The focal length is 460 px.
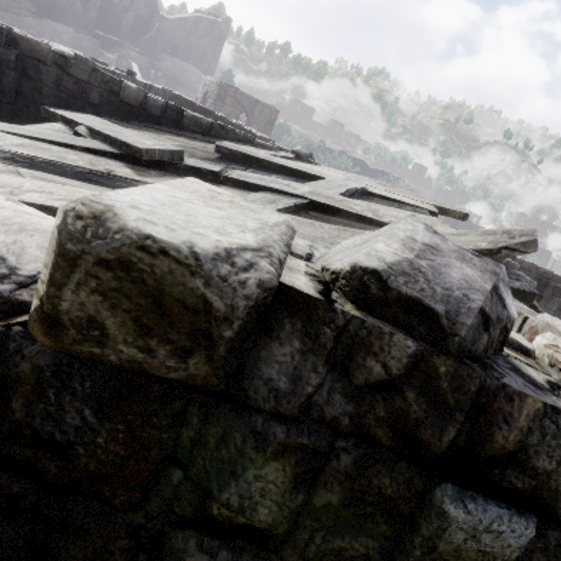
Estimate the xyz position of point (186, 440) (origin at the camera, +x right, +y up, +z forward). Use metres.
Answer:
(-0.24, -0.42, 1.23)

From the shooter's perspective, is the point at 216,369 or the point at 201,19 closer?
the point at 216,369

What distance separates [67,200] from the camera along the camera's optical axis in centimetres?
470

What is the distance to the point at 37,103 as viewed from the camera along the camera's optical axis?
10874 mm

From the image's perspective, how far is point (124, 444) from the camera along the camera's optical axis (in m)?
1.24

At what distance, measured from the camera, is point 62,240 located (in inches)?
39.2

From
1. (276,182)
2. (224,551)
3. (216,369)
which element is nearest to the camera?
(216,369)

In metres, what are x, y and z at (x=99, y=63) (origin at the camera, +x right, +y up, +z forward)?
(-5.36, 6.53, 14.94)

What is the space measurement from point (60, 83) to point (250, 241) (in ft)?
37.4

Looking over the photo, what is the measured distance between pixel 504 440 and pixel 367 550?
1.70 feet

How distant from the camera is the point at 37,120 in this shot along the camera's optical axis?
1098cm

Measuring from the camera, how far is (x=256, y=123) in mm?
43683

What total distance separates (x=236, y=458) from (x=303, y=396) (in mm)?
262

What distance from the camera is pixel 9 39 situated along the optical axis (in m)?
10.5

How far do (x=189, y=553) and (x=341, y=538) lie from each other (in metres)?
0.44

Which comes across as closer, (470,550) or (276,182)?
(470,550)

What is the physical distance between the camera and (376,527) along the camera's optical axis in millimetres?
1261

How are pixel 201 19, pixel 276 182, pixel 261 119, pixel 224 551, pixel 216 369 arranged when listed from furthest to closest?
pixel 201 19
pixel 261 119
pixel 276 182
pixel 224 551
pixel 216 369

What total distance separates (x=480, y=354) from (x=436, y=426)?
0.26m

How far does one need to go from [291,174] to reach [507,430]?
810 centimetres

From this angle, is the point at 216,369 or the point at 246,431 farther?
the point at 246,431

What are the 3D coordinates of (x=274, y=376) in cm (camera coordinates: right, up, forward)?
(-1, -24, 115)

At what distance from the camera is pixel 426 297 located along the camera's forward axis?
3.73 ft
